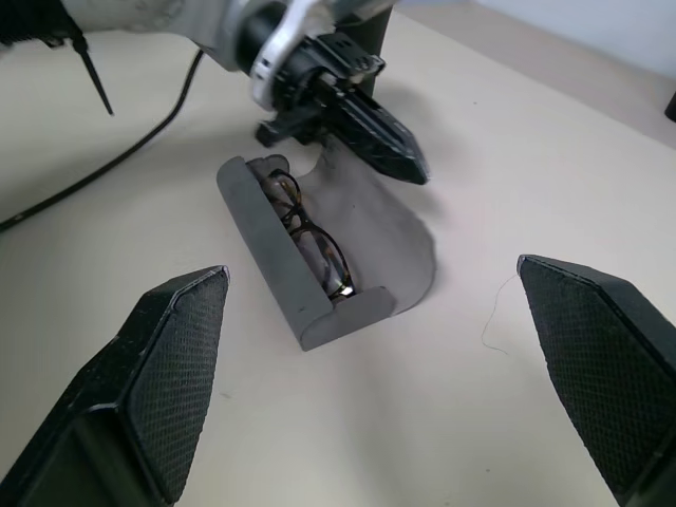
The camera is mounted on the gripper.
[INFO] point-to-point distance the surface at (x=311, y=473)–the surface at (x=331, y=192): 7.7 inches
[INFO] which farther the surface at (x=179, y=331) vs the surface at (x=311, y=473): The surface at (x=311, y=473)
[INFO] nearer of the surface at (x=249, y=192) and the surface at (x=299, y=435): The surface at (x=299, y=435)
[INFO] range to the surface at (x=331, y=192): 12.3 inches
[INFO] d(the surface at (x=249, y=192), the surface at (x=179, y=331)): 8.2 inches
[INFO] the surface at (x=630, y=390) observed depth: 2.5 inches
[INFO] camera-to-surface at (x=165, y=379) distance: 2.6 inches
